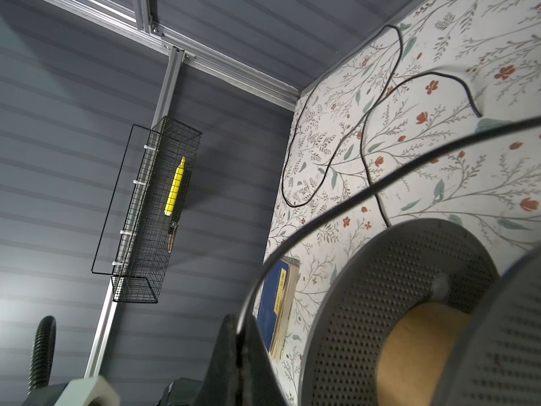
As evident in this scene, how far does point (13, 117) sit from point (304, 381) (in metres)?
0.741

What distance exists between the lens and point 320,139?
21.48 inches

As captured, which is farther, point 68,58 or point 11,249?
point 68,58

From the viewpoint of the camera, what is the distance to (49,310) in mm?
482

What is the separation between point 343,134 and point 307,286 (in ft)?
0.960

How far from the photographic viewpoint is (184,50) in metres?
0.590

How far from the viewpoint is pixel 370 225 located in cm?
37.2

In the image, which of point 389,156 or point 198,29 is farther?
point 198,29

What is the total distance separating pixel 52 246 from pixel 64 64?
0.419 metres

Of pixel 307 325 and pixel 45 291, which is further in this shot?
pixel 45 291

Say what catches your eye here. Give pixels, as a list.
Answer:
- black cable [384,181]

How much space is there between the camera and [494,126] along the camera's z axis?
26.7cm

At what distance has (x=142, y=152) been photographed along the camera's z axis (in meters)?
0.565

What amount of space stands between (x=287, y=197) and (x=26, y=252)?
2.104 ft

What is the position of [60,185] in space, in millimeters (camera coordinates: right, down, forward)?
(-510, -40, 488)

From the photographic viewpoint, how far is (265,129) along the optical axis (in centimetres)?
72.3

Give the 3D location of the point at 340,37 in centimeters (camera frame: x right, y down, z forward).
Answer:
(15.1, -34.4, 52.0)

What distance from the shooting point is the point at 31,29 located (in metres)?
0.460
